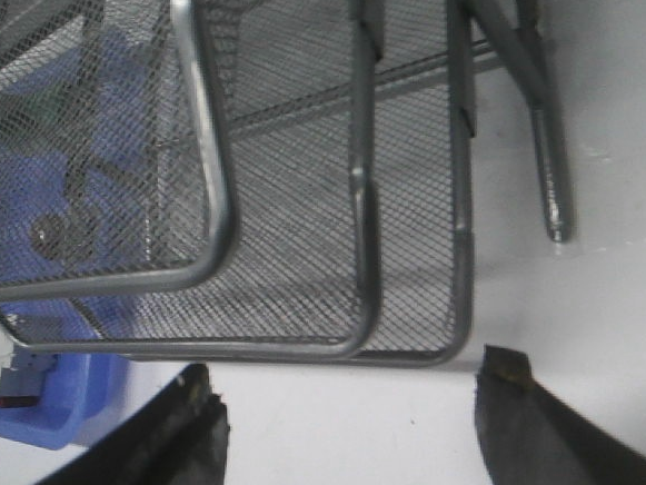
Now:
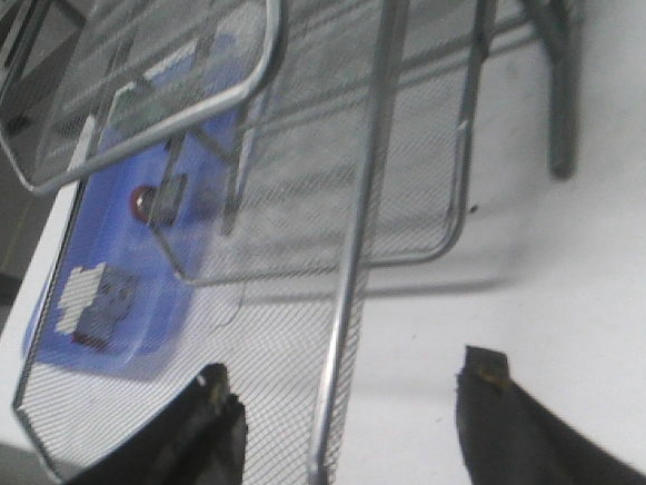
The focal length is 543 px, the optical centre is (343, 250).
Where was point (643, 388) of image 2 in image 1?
out of view
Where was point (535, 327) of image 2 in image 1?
hidden
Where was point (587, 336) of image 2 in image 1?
hidden
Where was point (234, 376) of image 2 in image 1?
hidden
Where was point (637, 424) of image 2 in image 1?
out of view
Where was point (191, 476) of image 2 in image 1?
on the gripper
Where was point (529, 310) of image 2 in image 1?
hidden
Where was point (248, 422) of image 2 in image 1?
on the gripper
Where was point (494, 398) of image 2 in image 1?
on the gripper
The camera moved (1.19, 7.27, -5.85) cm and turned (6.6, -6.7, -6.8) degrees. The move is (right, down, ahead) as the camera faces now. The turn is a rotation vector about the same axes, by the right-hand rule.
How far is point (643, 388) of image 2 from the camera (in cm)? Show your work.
In image 1: out of view, so can't triangulate
Depth by eye ~ 20.5 cm
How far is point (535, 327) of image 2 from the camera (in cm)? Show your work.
In image 1: hidden, so can't triangulate
Depth by eye ~ 23.9 cm
